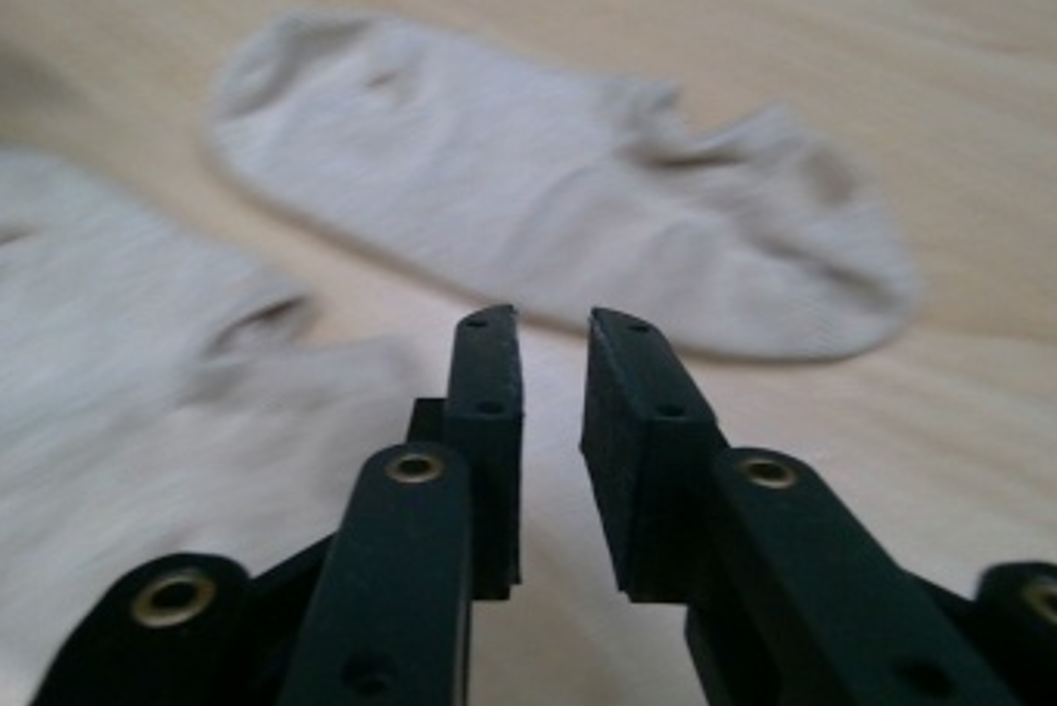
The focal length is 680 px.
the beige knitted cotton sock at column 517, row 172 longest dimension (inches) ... 7
